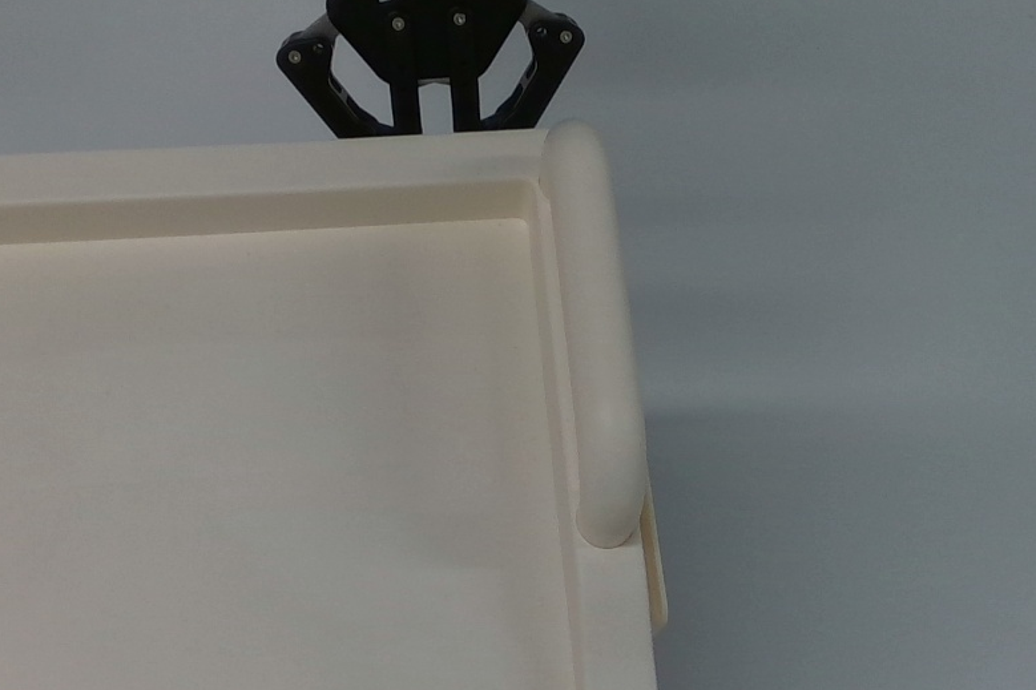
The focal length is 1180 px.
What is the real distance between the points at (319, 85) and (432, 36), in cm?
5.2
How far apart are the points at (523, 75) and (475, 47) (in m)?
0.035
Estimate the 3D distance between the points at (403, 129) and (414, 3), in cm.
5.3
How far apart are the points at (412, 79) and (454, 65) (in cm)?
1.8
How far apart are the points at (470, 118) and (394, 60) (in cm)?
4.1
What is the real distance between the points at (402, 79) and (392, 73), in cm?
0.4
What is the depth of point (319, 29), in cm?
49.7
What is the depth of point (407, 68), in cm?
49.3
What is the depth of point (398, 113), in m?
0.502
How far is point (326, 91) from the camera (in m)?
0.500
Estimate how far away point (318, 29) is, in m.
0.497
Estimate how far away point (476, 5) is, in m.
0.490
